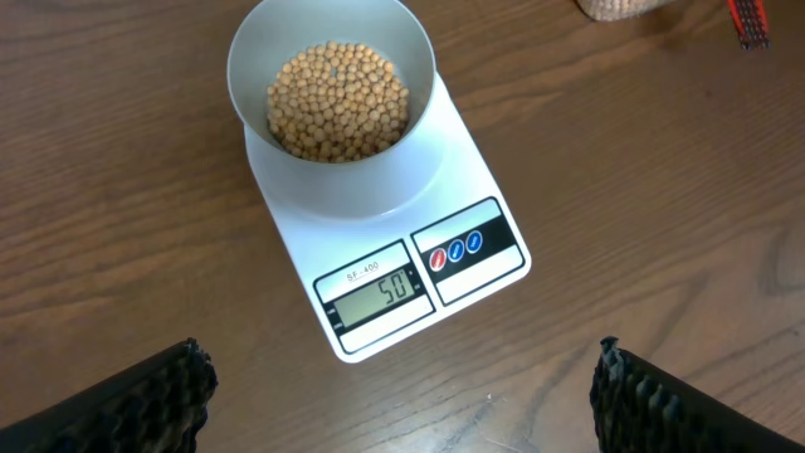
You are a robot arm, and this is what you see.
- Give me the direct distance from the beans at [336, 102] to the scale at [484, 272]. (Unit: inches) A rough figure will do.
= 6
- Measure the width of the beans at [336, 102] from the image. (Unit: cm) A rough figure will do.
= 9
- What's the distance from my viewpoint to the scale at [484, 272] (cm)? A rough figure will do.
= 29
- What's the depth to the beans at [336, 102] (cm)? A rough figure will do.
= 27
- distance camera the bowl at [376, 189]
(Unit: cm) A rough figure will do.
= 27
